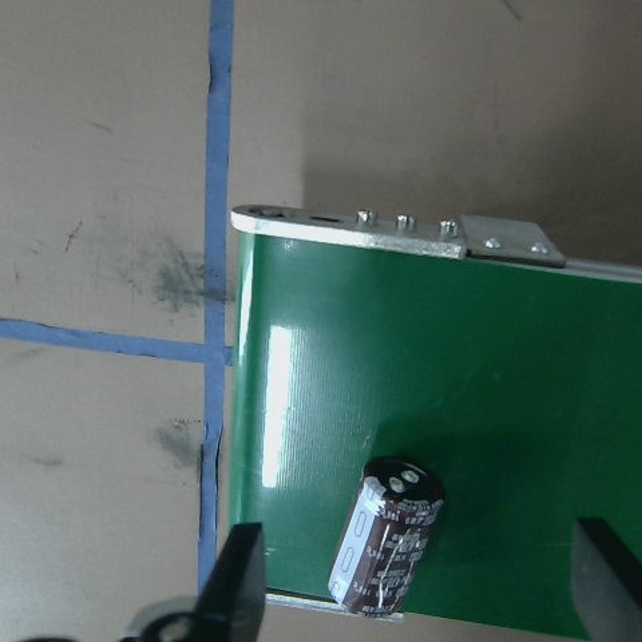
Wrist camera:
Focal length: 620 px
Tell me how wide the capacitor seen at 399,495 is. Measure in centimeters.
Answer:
Approx. 3.0 centimeters
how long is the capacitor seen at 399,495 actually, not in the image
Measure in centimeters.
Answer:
Approx. 6.2 centimeters
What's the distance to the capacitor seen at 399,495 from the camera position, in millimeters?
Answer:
Approx. 217 millimeters
